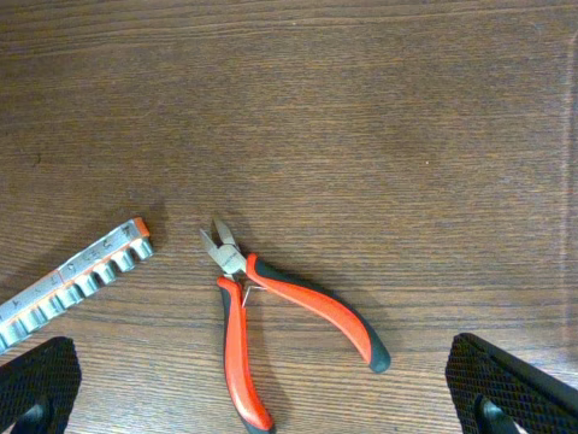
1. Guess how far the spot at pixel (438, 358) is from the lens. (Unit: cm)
18.7
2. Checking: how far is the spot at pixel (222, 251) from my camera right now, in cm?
19.8
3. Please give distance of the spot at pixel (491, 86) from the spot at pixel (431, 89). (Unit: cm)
2.8
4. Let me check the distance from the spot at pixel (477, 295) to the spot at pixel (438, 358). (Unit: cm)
3.4
